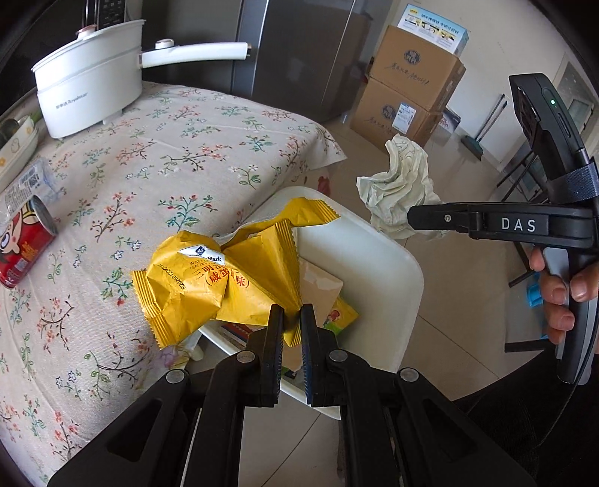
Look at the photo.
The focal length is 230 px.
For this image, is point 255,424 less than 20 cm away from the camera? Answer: No
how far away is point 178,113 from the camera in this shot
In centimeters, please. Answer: 28.4 cm
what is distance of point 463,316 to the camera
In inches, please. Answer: 23.7 in
